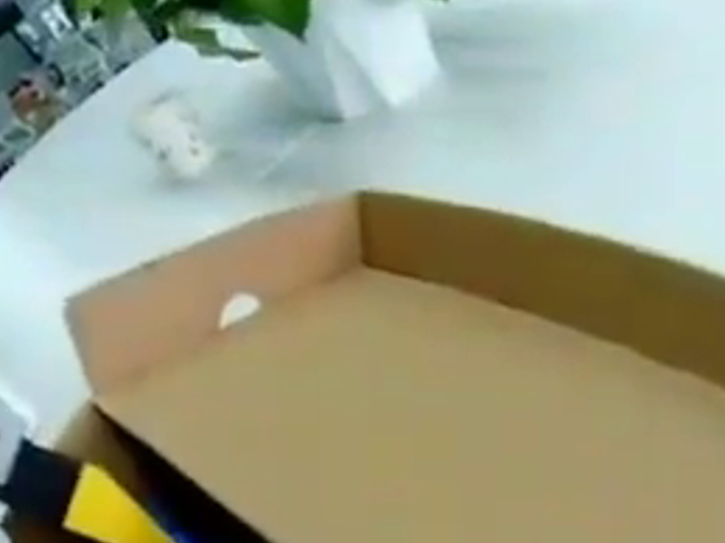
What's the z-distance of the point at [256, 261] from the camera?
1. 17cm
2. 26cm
2
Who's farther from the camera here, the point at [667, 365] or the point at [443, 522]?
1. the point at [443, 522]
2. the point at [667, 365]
2
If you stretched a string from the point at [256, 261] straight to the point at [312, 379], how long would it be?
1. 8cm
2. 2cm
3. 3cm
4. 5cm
1
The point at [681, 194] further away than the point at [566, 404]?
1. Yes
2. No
1
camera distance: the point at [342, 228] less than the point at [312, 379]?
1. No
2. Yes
1
